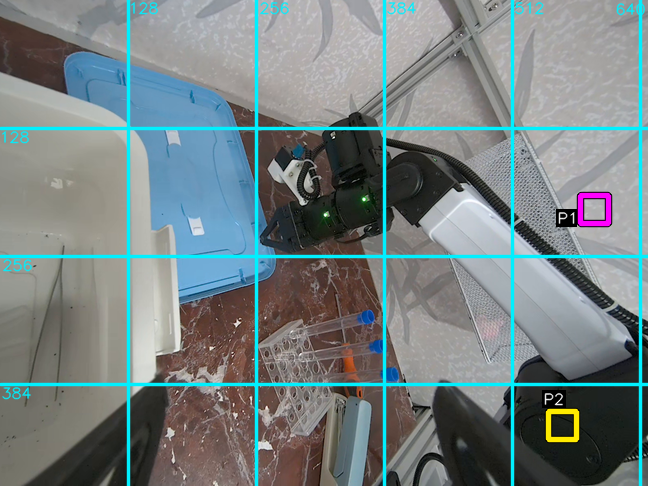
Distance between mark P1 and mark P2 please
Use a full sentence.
The direct distance between mark P1 and mark P2 works out to 43.4 centimeters.
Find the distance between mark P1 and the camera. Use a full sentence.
The distance from the camera to mark P1 is 52.6 centimeters.
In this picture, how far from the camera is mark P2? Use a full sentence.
The depth of mark P2 is 25.1 centimeters.
